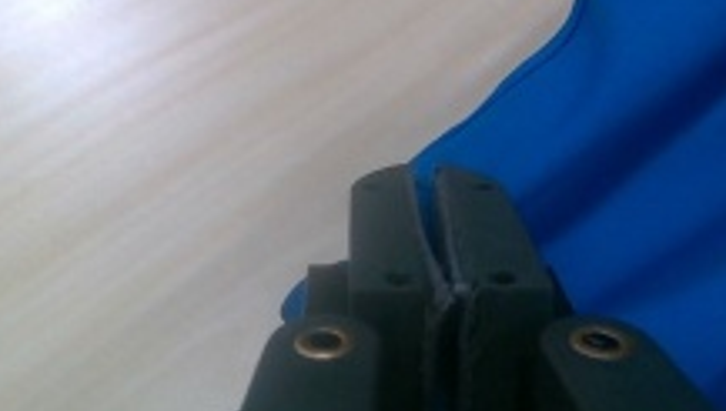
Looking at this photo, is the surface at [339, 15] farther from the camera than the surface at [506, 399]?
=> Yes
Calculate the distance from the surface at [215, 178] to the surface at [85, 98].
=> approx 0.065 m
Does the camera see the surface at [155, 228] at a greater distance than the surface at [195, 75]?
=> No
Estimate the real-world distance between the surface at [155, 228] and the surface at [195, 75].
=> It comes to 0.072 m.
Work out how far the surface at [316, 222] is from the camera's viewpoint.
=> Approximately 0.243 m.
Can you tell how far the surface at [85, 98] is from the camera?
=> 0.272 m.
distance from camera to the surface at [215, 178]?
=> Its depth is about 0.252 m.
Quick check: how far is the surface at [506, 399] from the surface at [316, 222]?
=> ~0.164 m
